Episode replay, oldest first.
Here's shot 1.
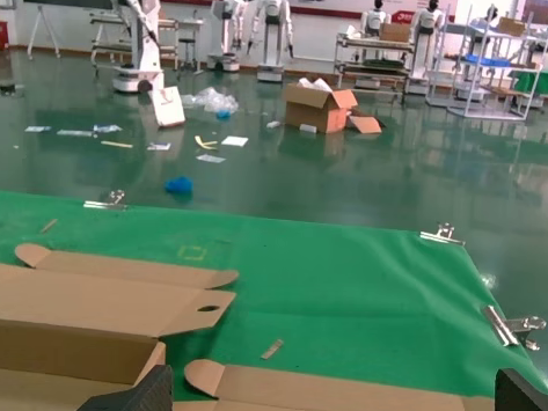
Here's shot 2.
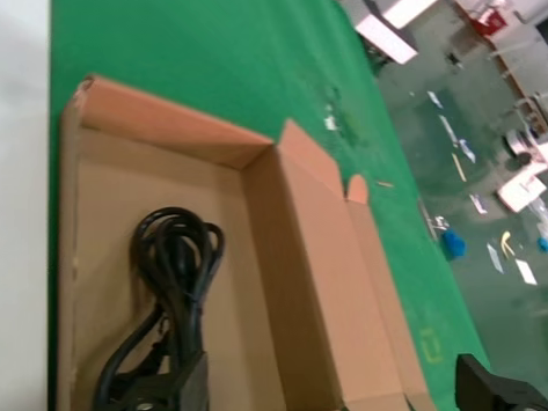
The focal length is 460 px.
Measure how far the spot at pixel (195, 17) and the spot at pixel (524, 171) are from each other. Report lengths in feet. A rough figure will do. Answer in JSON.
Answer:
{"value_ft": 12}
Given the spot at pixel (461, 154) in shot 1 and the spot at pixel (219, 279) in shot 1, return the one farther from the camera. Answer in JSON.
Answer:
{"value": "spot at pixel (461, 154) in shot 1"}
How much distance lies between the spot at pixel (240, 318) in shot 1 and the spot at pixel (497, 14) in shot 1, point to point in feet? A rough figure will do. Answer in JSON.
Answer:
{"value_ft": 21}
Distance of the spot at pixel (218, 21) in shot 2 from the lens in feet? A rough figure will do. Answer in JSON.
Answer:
{"value_ft": 2}
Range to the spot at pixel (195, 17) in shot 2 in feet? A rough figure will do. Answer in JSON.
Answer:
{"value_ft": 2}
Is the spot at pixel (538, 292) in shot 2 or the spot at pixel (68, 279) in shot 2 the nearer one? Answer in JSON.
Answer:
{"value": "spot at pixel (68, 279) in shot 2"}
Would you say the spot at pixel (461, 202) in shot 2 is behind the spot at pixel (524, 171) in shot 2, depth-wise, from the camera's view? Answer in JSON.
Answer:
{"value": false}
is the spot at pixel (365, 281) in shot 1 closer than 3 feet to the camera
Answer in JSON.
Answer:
{"value": true}
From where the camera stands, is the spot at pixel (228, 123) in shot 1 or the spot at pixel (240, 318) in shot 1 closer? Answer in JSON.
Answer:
{"value": "spot at pixel (240, 318) in shot 1"}
